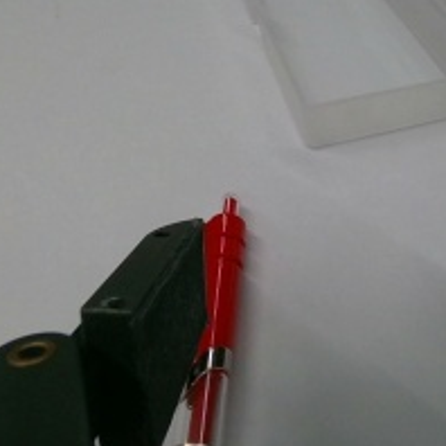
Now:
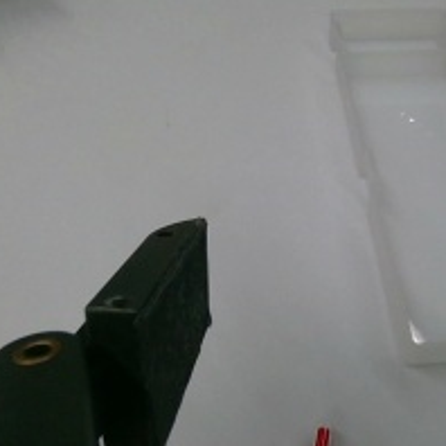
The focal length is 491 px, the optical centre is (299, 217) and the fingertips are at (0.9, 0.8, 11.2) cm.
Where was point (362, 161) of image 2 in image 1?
[255, 13]
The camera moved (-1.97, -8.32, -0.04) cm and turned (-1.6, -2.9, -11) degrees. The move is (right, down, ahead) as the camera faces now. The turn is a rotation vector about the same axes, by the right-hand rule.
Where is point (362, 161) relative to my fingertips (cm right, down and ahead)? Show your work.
Same point in image 1: (255, 13)
Lens distortion: small
Without the rotation = (255, 13) rotated by (1.6, 2.9, 11) degrees = (321, -5)
Shift in y = -5 - 161 = -166 px
Pixels from centre = -5 - 217 = -222 px
Depth = (focal length × move down - pixels from centre × move ahead) / shift = (491 × (-8.32) - (-222) × (-0.04)) / (-166) = (-4085.12 - 8.88) / (-166) = -4094 / (-166) = 24.7 cm
Right of the camera = (x - centre x) × depth / focal length = (362 - 299) × 24.7 / 491 = 3.2 cm
Down from the camera = (y - centre y) × depth / focal length = (161 - 217) × 24.7 / 491 = -2.8 cm
Offset = (right, down, depth) - fingertips = (3.2, -2.8, 24.7) - (0.9, 0.8, 11.2) = (2.3, -3.6, 13.5) cm
Would closing now pinch that exact spot? no
